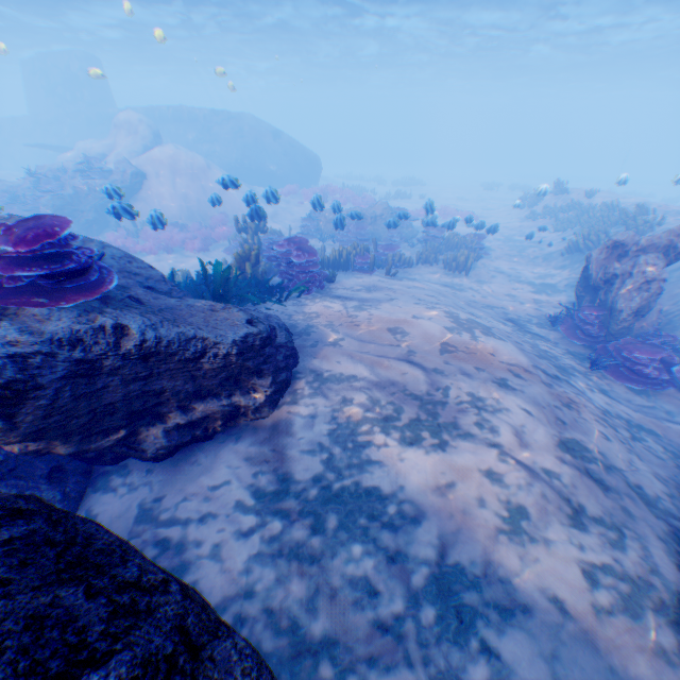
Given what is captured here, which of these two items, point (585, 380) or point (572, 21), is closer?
point (585, 380)

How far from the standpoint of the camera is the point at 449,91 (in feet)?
206

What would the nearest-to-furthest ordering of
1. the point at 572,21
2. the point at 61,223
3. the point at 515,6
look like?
the point at 61,223 < the point at 515,6 < the point at 572,21

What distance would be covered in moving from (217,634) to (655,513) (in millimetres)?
4579

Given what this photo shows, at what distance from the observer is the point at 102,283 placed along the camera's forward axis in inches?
149

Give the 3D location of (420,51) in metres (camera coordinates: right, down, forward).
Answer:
(8.35, -30.01, 35.38)

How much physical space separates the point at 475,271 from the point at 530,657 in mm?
13378

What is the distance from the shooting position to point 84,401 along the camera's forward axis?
9.69ft

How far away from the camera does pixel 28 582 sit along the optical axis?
4.21ft

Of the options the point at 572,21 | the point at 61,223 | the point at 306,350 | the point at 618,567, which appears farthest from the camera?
the point at 572,21

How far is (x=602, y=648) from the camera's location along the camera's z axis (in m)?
2.40

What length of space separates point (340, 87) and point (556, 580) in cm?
7432

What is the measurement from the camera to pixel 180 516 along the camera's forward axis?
3225mm

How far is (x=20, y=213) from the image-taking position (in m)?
15.6

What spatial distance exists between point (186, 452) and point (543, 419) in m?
4.43

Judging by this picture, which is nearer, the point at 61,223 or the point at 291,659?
the point at 291,659

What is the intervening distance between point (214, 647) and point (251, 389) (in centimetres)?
294

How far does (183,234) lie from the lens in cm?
1662

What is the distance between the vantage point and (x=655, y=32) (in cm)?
2800

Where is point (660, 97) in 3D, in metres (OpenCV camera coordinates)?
(60.12, -45.57, 63.81)

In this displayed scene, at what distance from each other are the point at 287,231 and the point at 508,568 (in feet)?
62.3

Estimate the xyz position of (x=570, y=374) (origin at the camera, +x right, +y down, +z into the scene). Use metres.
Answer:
(4.70, 0.71, 6.95)
